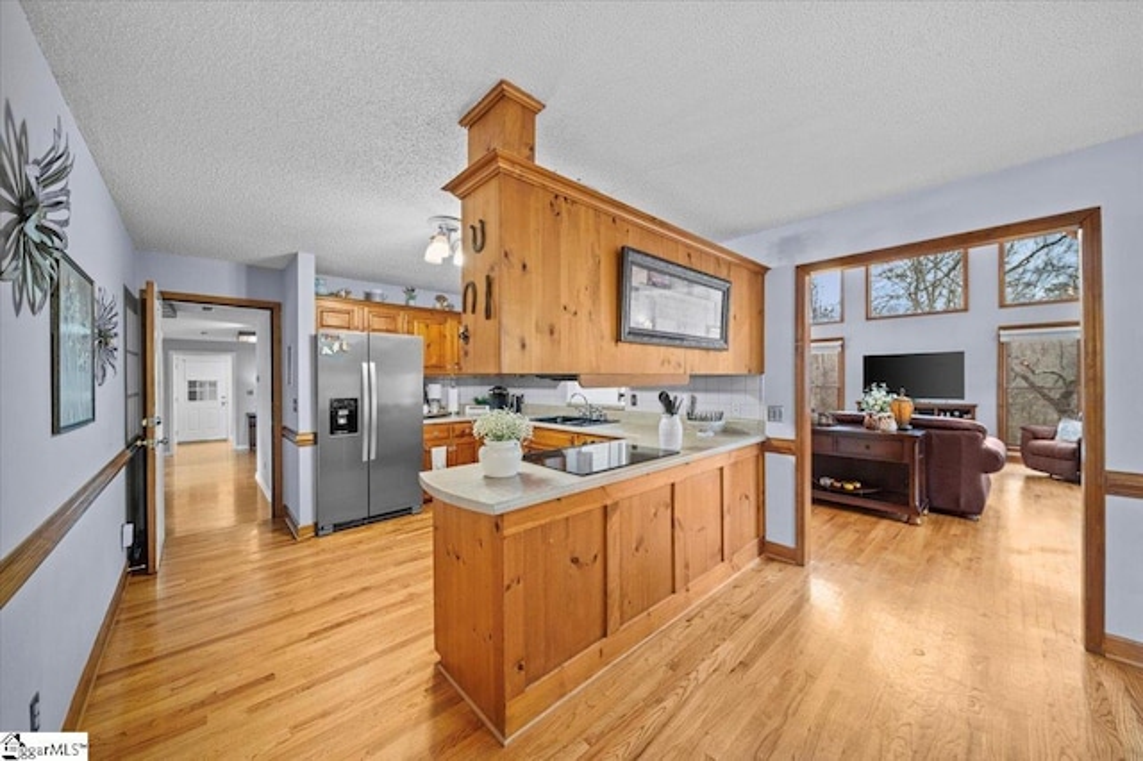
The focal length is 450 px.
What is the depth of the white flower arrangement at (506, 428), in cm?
205.5
